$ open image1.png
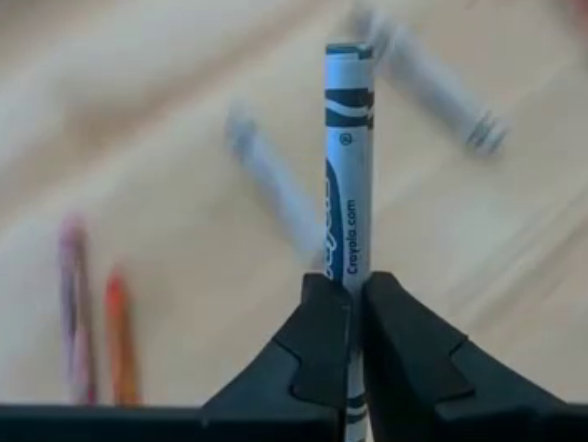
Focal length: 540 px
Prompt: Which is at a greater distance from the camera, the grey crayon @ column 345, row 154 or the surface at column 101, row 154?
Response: the surface at column 101, row 154

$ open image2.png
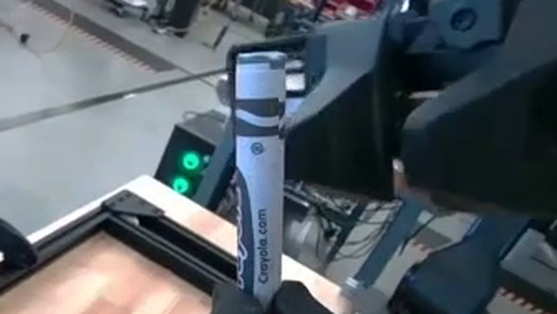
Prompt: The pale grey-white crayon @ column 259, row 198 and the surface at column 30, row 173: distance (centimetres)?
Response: 251.9cm

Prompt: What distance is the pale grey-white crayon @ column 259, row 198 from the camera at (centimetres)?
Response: 9.6cm

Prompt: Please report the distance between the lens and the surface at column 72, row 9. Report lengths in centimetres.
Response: 516.5cm

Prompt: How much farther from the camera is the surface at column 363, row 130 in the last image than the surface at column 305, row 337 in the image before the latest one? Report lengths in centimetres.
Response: 7.8cm

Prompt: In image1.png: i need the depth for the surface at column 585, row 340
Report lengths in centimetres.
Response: 23.9cm

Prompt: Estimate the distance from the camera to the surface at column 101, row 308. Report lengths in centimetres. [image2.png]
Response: 48.8cm

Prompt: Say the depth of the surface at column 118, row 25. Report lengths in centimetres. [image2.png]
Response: 538.9cm

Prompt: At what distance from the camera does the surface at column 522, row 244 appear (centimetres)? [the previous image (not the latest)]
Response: 24.3cm

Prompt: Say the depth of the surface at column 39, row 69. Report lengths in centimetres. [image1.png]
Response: 23.6cm

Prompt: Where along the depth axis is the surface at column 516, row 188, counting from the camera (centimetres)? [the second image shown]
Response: 13.1cm

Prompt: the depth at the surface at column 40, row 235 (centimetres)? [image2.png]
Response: 53.0cm

